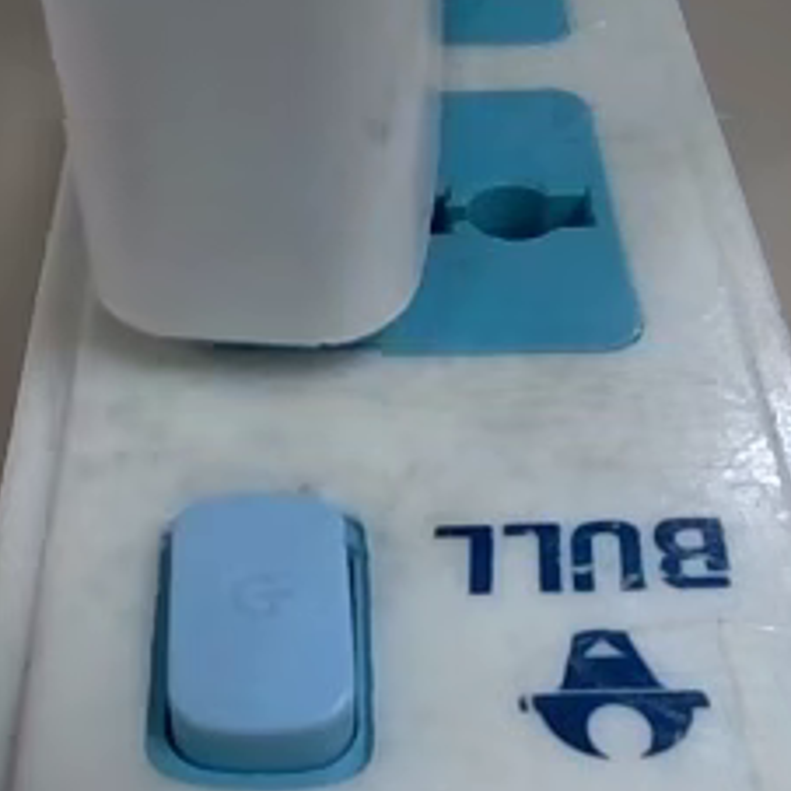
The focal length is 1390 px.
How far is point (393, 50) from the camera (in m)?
0.077
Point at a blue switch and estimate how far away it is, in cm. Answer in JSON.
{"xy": [257, 631], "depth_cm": 7.9}
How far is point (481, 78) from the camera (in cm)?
11.8
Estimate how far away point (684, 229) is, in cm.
10.6
